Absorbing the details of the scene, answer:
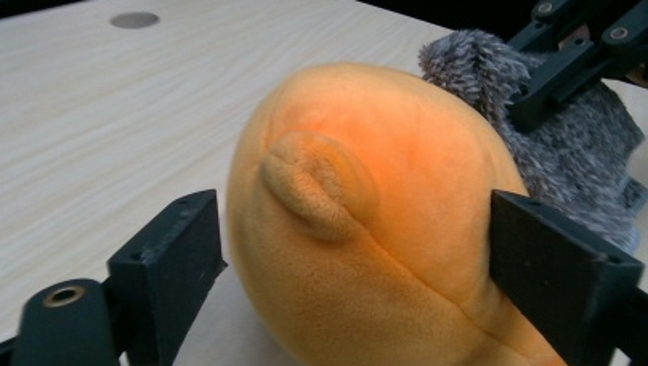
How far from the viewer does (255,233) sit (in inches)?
3.37

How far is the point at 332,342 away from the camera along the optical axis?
8.4cm

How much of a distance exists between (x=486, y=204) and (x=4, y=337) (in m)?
0.191

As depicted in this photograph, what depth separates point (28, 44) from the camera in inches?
12.64

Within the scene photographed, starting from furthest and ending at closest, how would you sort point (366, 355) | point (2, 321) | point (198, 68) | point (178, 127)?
point (198, 68)
point (178, 127)
point (2, 321)
point (366, 355)

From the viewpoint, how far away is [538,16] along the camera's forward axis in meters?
0.158

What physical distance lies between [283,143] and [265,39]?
0.327 metres

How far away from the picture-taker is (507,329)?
89mm

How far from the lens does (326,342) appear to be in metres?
0.085

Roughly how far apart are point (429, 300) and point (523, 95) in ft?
0.320

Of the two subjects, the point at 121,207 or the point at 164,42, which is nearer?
the point at 121,207

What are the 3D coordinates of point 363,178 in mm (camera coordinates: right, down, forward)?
(9, -1, 78)

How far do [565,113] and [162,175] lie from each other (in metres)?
0.215

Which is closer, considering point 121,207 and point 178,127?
point 121,207

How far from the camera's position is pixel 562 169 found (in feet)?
0.496

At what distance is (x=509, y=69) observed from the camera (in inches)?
5.21

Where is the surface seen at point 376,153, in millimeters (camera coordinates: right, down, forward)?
(12, -7, 82)

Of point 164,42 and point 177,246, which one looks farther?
point 164,42

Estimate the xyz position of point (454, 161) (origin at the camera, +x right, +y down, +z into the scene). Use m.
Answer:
(0.033, -0.005, 0.088)

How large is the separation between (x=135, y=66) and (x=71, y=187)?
0.492 ft

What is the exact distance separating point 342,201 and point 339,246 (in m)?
0.011

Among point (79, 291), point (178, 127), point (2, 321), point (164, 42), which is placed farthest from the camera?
point (164, 42)

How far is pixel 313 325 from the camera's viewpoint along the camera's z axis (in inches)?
3.30
